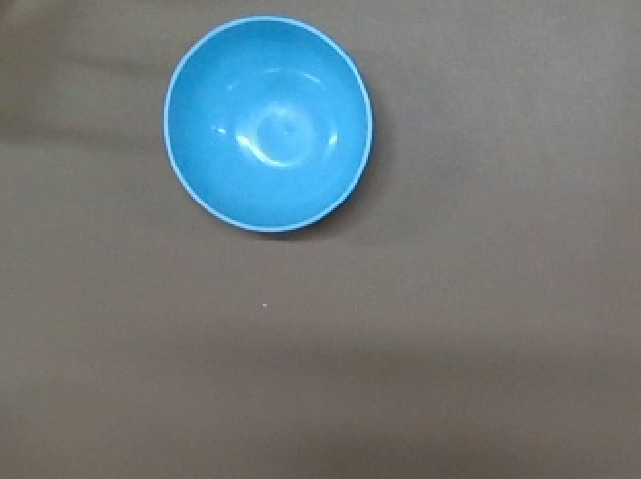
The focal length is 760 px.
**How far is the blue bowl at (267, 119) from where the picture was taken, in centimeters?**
The depth is 52.0 cm.

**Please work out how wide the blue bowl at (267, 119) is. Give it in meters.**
Looks like 0.134 m.

